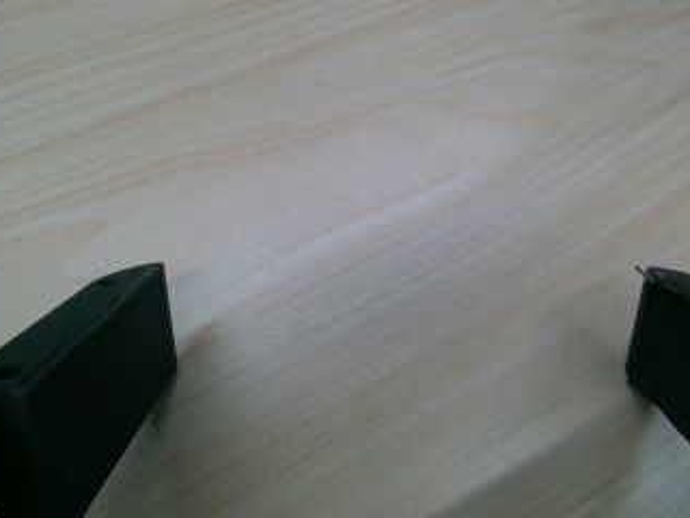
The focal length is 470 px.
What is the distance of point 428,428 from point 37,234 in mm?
100

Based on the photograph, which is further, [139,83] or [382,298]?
[139,83]

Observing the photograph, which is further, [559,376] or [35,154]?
[35,154]

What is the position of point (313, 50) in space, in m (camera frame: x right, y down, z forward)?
(-0.009, -0.062, 0.138)

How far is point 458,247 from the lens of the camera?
0.354 ft

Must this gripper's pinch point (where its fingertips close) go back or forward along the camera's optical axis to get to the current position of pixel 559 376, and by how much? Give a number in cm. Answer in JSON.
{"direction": "back", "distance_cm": 1.8}

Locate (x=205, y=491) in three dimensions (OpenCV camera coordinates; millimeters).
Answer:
(-26, 43, 87)

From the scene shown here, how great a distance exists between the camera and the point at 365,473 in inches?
3.43

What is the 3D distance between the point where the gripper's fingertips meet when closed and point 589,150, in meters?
0.062

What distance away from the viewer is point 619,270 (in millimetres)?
104

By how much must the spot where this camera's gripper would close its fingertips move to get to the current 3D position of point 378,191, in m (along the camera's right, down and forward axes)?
(-0.005, -0.023, 0.003)

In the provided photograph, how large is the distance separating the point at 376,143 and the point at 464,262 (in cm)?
4.0

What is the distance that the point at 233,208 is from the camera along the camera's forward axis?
0.374ft

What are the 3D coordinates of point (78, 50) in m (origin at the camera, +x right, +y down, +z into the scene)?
(-0.079, -0.062, 0.140)

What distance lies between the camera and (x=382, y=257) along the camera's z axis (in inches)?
4.22

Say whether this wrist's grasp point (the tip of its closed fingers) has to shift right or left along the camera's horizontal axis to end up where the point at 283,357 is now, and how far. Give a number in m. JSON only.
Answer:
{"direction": "left", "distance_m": 0.026}

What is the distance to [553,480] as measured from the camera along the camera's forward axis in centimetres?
8.6

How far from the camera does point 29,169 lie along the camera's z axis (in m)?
0.120

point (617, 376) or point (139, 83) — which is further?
point (139, 83)

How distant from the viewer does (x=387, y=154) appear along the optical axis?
0.395 ft

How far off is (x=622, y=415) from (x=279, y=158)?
3.79 inches

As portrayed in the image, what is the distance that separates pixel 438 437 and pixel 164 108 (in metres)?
0.109

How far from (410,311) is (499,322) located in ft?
0.063

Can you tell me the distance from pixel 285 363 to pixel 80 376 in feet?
0.139

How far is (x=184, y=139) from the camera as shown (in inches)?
4.88
